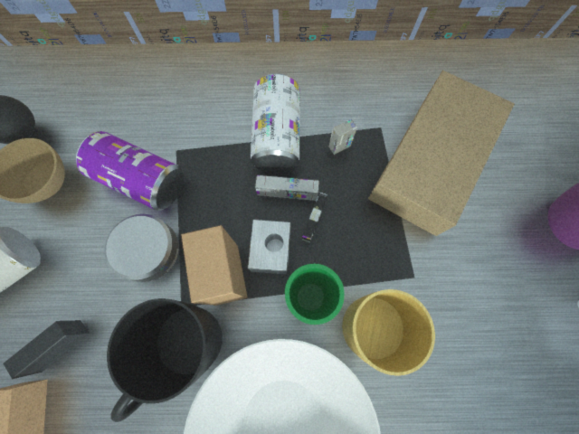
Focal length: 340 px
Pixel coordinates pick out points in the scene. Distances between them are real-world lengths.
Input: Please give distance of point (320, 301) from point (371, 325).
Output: 70 mm
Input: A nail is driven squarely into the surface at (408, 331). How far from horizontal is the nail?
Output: 2 degrees
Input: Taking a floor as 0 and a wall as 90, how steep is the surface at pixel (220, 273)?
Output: 0 degrees
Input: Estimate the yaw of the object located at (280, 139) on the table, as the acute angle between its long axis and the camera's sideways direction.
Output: 89 degrees
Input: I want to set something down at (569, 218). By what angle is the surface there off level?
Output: 84 degrees
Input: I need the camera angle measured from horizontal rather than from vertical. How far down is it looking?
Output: 74 degrees
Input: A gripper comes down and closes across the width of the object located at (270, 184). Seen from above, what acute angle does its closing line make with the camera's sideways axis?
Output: 83 degrees
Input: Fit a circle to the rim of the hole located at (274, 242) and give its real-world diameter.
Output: 24 mm
